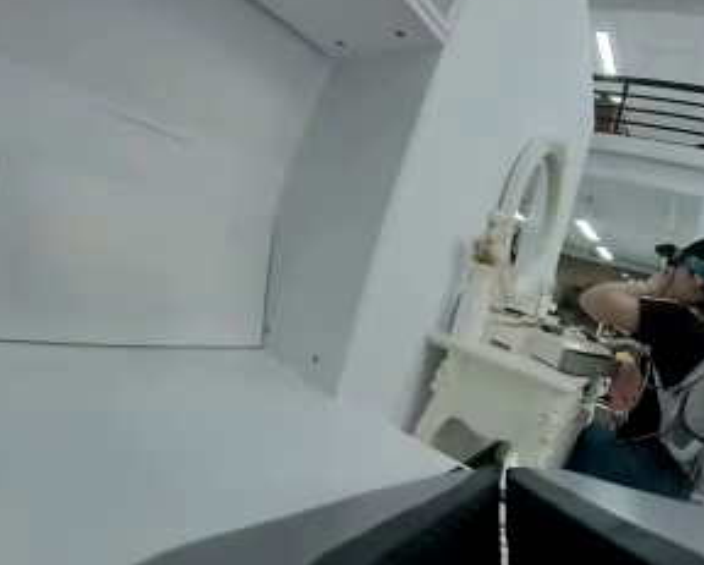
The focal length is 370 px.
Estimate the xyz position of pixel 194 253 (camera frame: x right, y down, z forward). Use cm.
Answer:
(-22.3, -4.1, 54.7)

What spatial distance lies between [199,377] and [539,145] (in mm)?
1270

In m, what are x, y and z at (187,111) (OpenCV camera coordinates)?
(-0.233, -0.224, 0.499)

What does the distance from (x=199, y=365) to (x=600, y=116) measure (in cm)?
434.1

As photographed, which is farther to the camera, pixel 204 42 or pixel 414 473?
pixel 204 42

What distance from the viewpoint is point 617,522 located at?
0.06m

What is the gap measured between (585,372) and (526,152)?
793mm

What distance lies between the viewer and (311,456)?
1.152 feet

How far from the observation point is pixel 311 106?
0.62 m

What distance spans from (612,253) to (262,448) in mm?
5394

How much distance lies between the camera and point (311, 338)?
53.8 centimetres

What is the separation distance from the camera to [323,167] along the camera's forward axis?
0.57 meters

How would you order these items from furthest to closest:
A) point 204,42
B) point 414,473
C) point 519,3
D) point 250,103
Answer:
point 519,3 → point 250,103 → point 204,42 → point 414,473

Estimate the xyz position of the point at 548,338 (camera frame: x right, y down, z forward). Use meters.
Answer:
(0.558, 0.168, 0.956)

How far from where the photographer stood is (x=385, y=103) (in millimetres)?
500

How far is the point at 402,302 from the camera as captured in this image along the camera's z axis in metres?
0.93

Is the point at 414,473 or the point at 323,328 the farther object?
the point at 323,328

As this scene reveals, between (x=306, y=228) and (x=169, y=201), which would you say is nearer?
(x=169, y=201)

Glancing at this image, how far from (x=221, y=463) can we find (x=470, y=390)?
80.4cm

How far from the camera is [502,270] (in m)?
1.02

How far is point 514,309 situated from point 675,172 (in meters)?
2.84

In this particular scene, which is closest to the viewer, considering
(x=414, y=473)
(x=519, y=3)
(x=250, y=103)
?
(x=414, y=473)

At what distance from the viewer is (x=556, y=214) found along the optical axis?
4.795 ft
